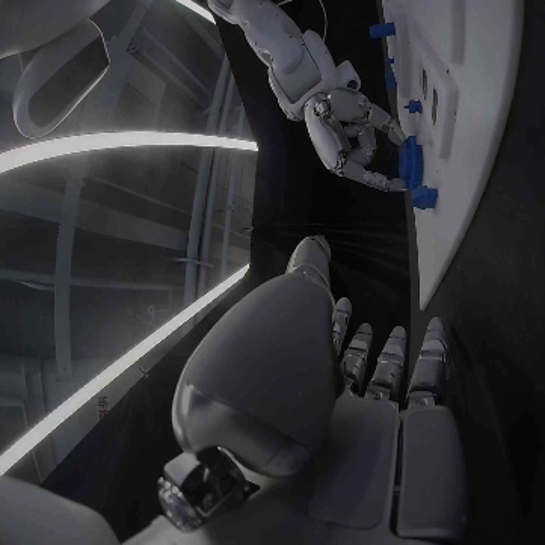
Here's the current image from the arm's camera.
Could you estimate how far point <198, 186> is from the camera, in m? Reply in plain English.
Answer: It's roughly 2.48 m from the lens.
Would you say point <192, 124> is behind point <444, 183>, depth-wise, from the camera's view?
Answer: Yep.
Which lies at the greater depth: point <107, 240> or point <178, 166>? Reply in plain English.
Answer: Point <178, 166> is farther.
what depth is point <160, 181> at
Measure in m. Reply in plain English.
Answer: It's about 2.16 m away.
